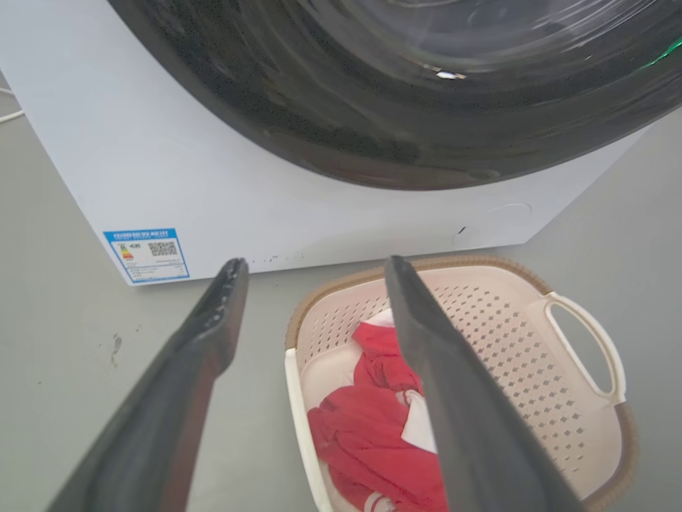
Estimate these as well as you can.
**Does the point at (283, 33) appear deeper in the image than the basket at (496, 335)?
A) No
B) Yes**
A

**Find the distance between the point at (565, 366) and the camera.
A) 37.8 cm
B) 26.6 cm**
A

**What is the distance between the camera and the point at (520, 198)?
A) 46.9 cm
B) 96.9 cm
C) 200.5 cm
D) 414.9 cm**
A

